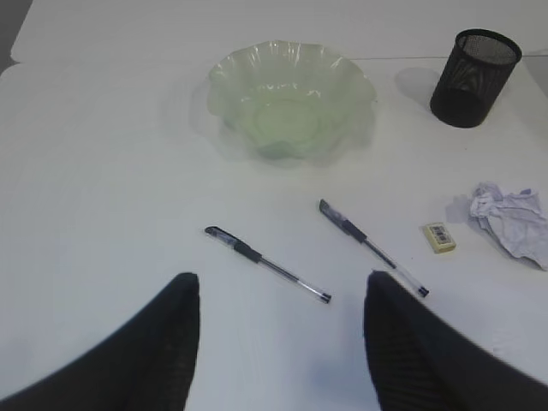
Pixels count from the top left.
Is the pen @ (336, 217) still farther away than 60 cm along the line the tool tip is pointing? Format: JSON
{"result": false}

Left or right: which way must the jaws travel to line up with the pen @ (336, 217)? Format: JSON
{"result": "right"}

